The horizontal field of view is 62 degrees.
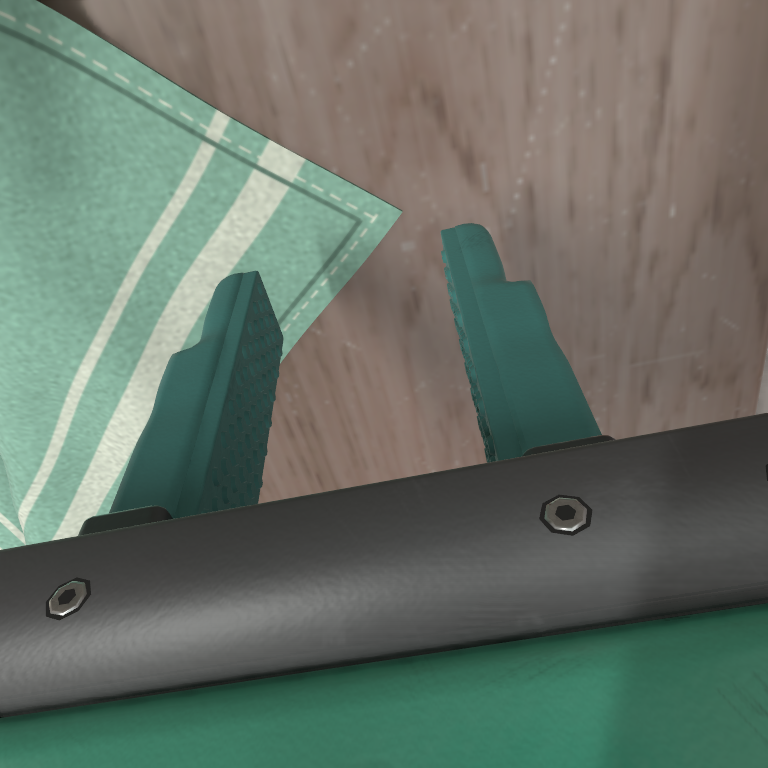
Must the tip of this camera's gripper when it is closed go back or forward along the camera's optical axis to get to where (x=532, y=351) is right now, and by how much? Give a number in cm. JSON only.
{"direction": "back", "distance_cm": 5.1}

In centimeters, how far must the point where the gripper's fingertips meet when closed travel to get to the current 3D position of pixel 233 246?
5.4

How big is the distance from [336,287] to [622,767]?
164 mm

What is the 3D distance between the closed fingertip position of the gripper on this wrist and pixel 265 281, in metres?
0.05

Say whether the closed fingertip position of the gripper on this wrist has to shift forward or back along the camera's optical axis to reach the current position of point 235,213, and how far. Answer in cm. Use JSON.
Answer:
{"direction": "forward", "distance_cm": 2.8}

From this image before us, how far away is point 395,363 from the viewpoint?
0.703 feet

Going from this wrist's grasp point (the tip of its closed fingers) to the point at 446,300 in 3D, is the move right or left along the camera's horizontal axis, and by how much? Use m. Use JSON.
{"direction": "right", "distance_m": 0.026}

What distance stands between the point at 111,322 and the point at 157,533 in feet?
0.44

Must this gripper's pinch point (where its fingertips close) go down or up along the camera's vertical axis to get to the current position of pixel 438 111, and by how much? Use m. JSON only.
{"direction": "up", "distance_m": 0.048}

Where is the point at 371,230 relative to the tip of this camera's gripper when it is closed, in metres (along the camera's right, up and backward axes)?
(0.003, 0.021, -0.032)

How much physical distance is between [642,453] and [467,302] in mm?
58

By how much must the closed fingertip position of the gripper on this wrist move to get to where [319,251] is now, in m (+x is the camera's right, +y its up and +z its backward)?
(-0.013, 0.016, -0.036)

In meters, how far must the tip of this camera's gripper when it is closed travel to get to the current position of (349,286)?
0.05

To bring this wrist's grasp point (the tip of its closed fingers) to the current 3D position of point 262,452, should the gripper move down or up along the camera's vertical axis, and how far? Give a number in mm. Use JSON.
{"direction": "down", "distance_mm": 36}

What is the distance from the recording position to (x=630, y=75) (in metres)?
0.16

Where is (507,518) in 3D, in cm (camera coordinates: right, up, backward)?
(1.2, -1.3, -6.1)

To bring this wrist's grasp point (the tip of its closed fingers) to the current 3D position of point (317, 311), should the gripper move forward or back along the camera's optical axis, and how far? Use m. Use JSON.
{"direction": "forward", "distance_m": 0.048}

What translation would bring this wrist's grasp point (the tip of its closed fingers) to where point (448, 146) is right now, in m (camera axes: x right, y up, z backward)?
(0.024, 0.041, -0.020)

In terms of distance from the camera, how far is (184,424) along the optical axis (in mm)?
104

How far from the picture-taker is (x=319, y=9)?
0.492 ft
